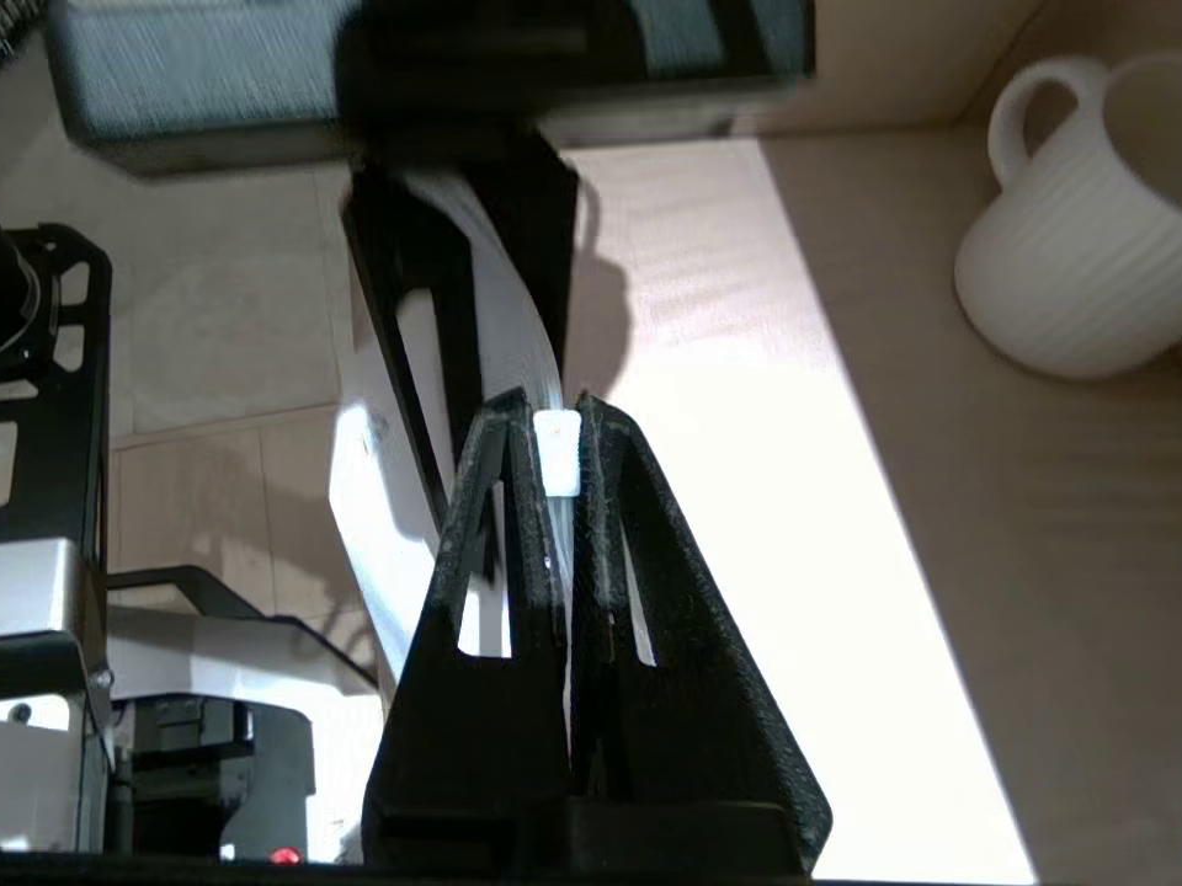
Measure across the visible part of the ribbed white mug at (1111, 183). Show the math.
True size ≈ 11.9 cm
Edges: (1111, 69), (1111, 374)
Size in pixels = 374 - 69 = 305 px
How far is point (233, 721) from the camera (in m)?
0.786
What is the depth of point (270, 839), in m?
0.715
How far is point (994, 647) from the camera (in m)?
0.289
